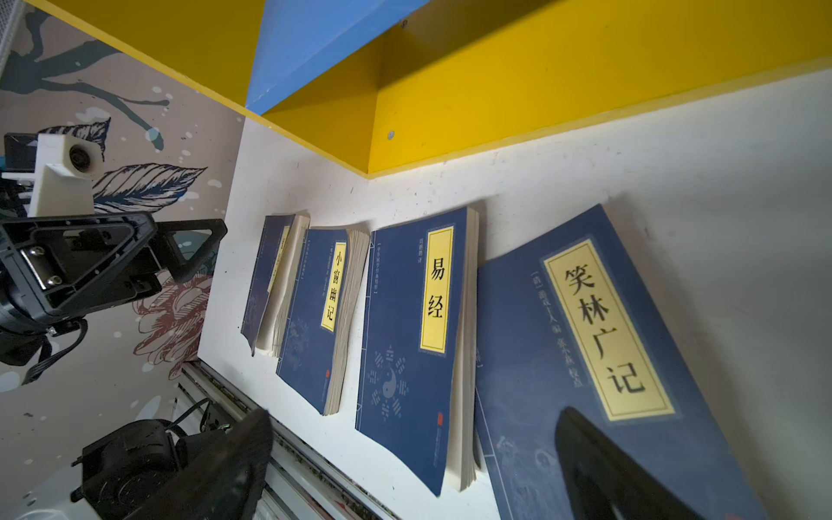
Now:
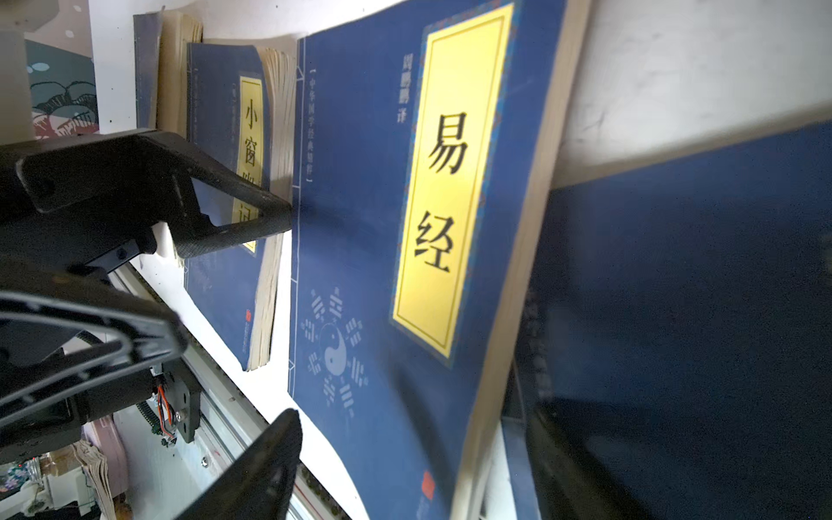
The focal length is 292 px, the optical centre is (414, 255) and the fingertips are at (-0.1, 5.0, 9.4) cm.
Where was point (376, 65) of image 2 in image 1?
[407, 242]
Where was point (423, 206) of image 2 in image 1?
[430, 293]
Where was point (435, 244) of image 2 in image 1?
[436, 307]
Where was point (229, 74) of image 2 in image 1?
[329, 241]
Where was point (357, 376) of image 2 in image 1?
[403, 390]
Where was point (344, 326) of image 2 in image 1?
[395, 364]
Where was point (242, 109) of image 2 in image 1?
[334, 257]
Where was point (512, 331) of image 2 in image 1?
[472, 334]
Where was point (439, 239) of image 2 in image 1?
[437, 305]
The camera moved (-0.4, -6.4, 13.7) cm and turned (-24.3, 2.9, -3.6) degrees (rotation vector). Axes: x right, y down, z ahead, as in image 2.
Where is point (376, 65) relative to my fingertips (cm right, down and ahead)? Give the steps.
Match in image 1: (407, 242)
Lens distortion: small, but non-square pixels can throw off triangulation
Depth by eye ≈ 10.9 cm
Right of the camera ≈ -1.4 cm
Down from the camera ≈ -6.7 cm
Offset = (right, down, depth) - fingertips = (-1.4, -6.7, 10.9) - (-0.1, 5.0, 9.4) = (-1.3, -11.7, 1.5) cm
Between the fingers? no
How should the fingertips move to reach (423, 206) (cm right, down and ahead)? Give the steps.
Match in image 1: (430, 293)
Lens distortion: small, but non-square pixels can throw off triangulation
Depth by eye ≈ 9.8 cm
Right of the camera = (x - centre x) · depth / focal length = (423 - 414) · 9.8 / 292 = 0.3 cm
Down from the camera = (y - centre y) · depth / focal length = (206 - 255) · 9.8 / 292 = -1.6 cm
Offset = (right, down, depth) - fingertips = (0.3, -1.6, 9.8) - (-0.1, 5.0, 9.4) = (0.4, -6.6, 0.4) cm
Between the fingers? no
